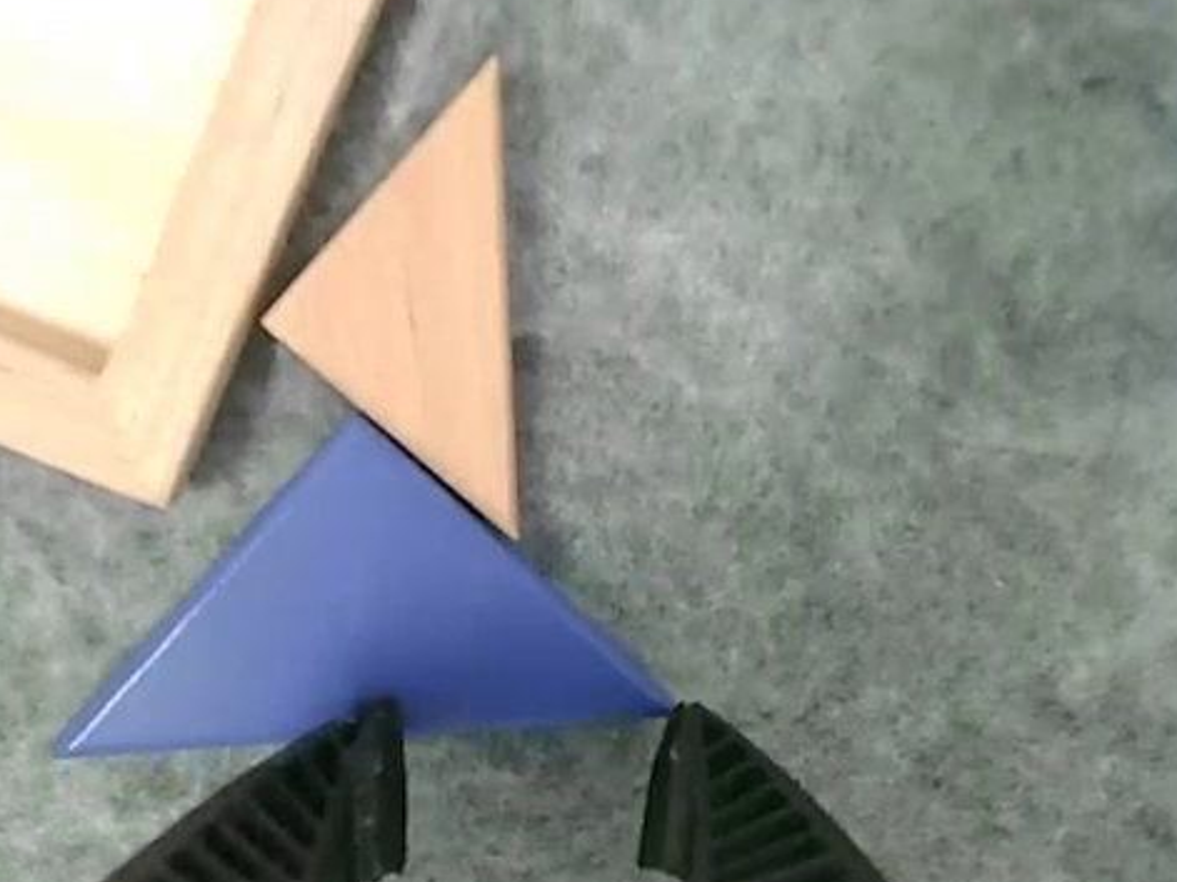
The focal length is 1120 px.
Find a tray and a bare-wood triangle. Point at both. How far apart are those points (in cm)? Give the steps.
Tray: at (211, 238), depth ≈ 11.2 cm
Bare-wood triangle: at (421, 298), depth ≈ 11.2 cm
Difference across the image ≈ 2.2 cm
Depth difference = 11.2 - 11.2 = 0.0 cm
Straight-line distance = sqrt(difference across the image^2 + depth difference^2) = sqrt(2.2^2 + 0.0^2) = 2.2 cm
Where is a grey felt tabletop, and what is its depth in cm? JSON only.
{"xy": [970, 408], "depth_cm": 12.9}
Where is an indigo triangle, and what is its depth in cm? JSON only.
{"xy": [358, 623], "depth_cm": 11.5}
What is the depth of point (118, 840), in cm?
12.6
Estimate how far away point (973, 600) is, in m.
0.133
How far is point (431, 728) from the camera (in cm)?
11.9
